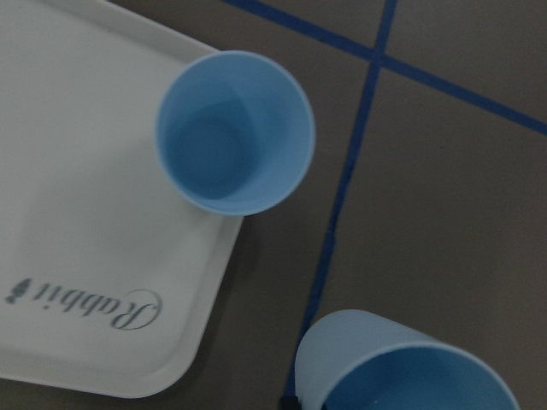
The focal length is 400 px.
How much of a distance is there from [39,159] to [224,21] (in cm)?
14.6

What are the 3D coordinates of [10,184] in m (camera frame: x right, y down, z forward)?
(-0.151, -0.013, 0.228)

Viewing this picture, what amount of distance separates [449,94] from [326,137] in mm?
117

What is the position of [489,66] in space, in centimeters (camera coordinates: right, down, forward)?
(18.2, -12.0, 33.6)

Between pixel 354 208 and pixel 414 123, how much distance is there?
0.280 feet

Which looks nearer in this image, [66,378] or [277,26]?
[66,378]

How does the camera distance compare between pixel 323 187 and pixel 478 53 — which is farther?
pixel 478 53

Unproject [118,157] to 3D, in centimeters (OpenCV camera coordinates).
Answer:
(-9.5, -3.1, 24.4)

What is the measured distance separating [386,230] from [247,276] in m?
0.115

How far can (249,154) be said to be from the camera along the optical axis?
250mm

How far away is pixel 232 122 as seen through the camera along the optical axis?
24.6cm

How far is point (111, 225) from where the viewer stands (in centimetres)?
24.4

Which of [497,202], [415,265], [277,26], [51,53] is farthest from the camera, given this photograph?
[497,202]

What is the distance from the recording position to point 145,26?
0.787 feet

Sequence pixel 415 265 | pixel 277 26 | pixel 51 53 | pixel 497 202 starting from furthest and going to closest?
pixel 497 202
pixel 415 265
pixel 277 26
pixel 51 53

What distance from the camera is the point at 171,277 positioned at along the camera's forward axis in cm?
25.5

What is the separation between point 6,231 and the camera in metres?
0.228

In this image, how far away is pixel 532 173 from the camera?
354 mm

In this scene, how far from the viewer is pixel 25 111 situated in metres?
0.229

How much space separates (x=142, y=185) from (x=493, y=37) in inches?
12.28

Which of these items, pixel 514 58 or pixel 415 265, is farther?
pixel 514 58

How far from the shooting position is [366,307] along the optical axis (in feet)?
1.003

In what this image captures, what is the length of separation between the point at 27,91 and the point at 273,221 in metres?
0.169
